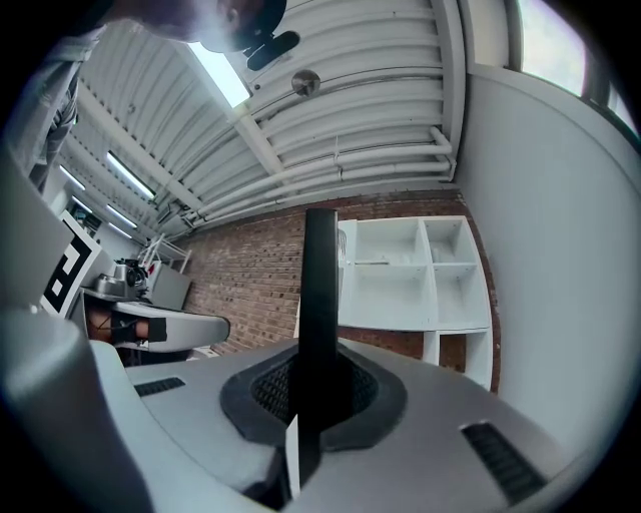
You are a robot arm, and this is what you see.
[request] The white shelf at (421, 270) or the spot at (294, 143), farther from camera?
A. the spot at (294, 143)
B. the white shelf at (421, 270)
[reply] A. the spot at (294, 143)
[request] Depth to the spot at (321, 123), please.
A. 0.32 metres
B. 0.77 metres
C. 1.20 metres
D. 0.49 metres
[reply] C. 1.20 metres
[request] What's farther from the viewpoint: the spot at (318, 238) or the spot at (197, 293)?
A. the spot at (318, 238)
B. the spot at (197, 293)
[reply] B. the spot at (197, 293)
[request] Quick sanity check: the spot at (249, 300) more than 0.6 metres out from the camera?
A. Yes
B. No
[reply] A. Yes
